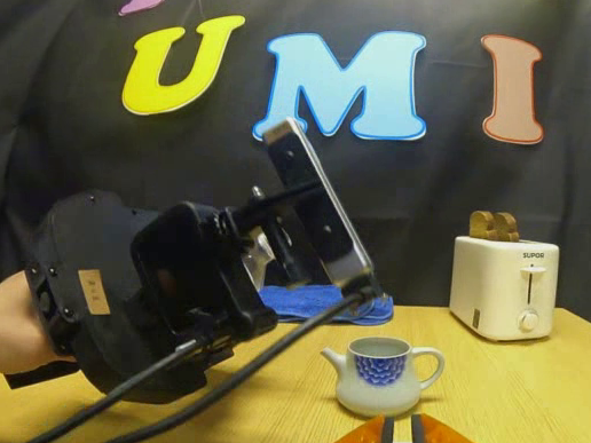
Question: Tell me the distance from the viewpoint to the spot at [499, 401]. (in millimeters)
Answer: Around 270 millimetres.

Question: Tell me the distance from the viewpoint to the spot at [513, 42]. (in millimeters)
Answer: Around 660 millimetres.

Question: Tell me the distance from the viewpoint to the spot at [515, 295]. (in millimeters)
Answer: Around 434 millimetres.

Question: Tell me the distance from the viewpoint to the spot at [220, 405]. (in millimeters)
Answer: Around 305 millimetres.

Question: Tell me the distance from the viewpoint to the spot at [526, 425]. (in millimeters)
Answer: Around 215 millimetres.

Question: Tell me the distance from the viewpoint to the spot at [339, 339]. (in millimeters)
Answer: Around 512 millimetres.

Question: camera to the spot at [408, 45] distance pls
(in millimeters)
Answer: Around 713 millimetres.

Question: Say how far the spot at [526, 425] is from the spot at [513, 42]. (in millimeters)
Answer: Around 877 millimetres.

